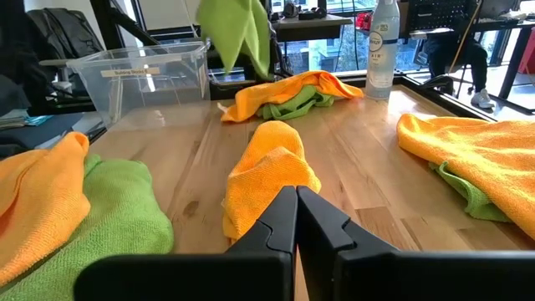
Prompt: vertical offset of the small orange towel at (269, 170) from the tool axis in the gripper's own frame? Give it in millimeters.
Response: down 69

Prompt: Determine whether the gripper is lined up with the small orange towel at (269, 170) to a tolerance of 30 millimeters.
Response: nope

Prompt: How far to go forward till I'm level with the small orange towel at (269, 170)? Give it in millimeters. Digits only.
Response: 174

